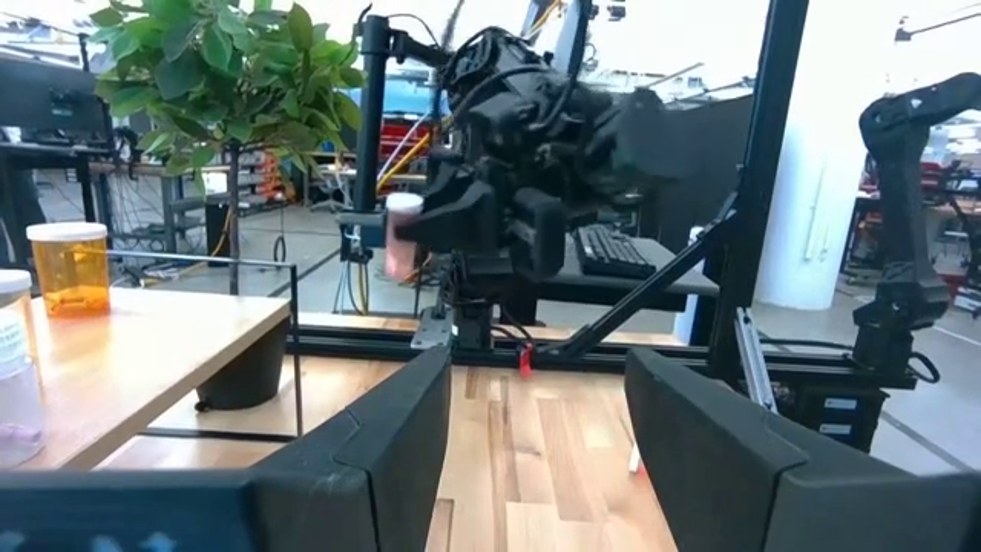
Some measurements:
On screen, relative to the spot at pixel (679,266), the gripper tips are lower.
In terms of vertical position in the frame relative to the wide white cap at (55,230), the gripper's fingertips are further down.
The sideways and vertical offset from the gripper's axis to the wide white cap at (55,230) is 33cm left and 3cm down.
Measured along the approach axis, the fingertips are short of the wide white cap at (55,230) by 25cm.
